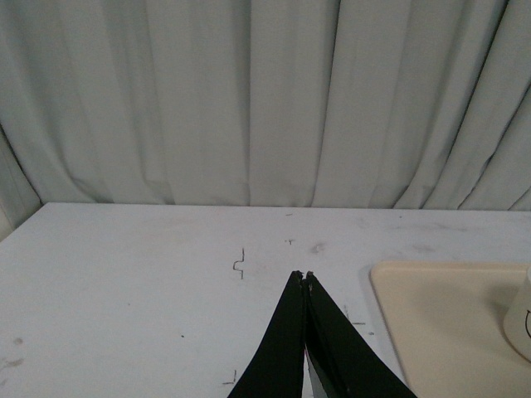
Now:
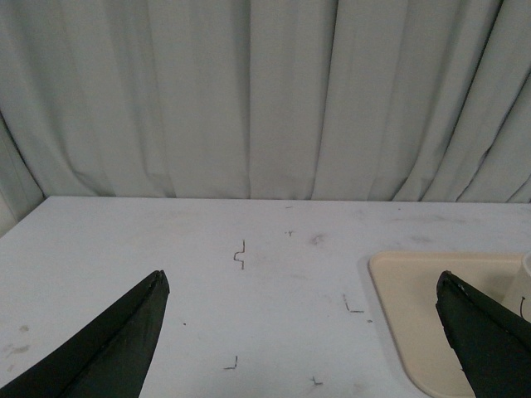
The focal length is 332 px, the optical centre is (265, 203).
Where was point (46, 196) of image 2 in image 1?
[43, 202]
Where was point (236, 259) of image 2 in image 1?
[235, 268]
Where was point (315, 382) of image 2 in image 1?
out of view
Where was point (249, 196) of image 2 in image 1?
[248, 203]
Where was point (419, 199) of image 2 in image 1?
[420, 207]
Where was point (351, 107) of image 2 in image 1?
[352, 114]
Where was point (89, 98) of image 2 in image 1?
[87, 104]
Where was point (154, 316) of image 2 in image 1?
on the gripper
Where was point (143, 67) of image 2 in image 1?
[142, 74]
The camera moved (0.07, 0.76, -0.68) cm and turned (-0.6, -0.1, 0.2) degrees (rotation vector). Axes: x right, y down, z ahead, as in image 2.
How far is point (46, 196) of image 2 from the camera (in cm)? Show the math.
Match in image 1: (43, 202)
Lens distortion: small
Without the rotation = (43, 202) rotated by (0.6, 0.1, -0.2) degrees = (44, 199)
Shift in y = 199 - 196 = 3 px, too small to triangulate
Estimated depth ≈ 64.2 cm
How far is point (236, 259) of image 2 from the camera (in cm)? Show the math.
Match in image 1: (235, 268)
Lens distortion: small
Without the rotation = (235, 268) rotated by (0.6, 0.1, -0.2) degrees = (236, 264)
Shift in y = 264 - 259 = 5 px, too small to triangulate
Estimated depth ≈ 50.0 cm
